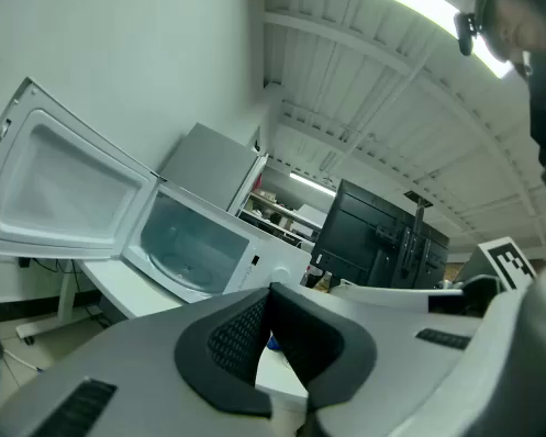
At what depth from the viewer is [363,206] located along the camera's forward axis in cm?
123.4

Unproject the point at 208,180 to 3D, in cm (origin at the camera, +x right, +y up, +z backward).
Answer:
(-41.1, 23.8, -98.7)

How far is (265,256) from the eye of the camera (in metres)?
0.36

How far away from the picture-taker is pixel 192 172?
3.180 feet

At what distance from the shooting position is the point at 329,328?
65 mm

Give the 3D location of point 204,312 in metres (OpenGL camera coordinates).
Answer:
(-0.032, -0.045, -0.070)

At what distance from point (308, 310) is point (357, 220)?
1303 millimetres

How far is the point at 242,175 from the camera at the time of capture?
3.411 ft

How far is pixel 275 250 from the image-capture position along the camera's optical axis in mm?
363

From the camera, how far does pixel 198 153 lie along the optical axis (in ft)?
3.24

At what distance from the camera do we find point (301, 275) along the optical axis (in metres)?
0.36

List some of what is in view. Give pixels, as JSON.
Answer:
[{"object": "turntable plate", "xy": [184, 262]}]

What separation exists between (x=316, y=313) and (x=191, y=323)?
0.06 meters
